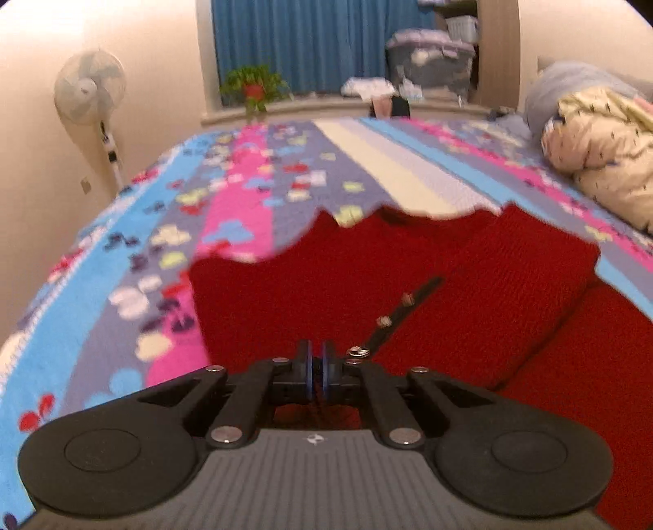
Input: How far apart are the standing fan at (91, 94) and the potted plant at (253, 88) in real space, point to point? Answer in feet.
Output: 3.4
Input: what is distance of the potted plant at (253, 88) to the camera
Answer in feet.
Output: 5.5
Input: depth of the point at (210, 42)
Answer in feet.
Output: 5.3
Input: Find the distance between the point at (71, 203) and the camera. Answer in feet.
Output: 4.1
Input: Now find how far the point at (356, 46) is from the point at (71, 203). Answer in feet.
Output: 7.5
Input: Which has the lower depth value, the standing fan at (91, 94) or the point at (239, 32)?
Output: standing fan at (91, 94)
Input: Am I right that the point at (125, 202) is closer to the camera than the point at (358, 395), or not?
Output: no
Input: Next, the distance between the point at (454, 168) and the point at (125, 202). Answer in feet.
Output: 2.6
